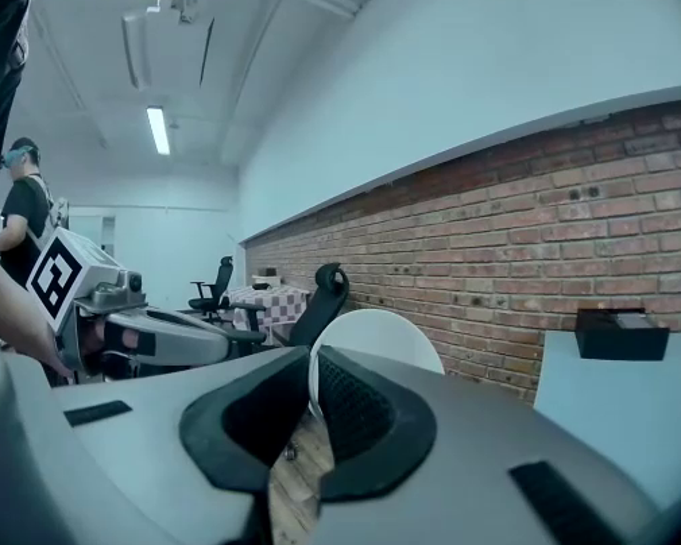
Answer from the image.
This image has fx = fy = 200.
[request] From where this photo was taken, how far away is pixel (428,239)?
Options: 91 cm | 190 cm | 396 cm
[reply] 91 cm
[request] What distance is pixel (301,186) from the camera at?
Options: 910 cm | 154 cm | 279 cm | 504 cm
[reply] 154 cm
[request] For this image, determine the depth of pixel (333,269).
Options: 64 cm | 111 cm | 37 cm
[reply] 111 cm
[request] Determine whether pixel (498,314) is located at a distance greater than 30 cm from the camera.
Options: No | Yes
[reply] Yes
[request] Tell me the distance from the viewpoint to pixel (468,99).
Options: 31 cm | 11 cm | 53 cm | 18 cm
[reply] 53 cm
[request] Give me the depth of pixel (348,97).
Options: 218 cm | 474 cm | 1031 cm | 100 cm
[reply] 100 cm
[request] Distance from camera to pixel (364,281): does it exceed 80 cm?
Options: No | Yes
[reply] Yes
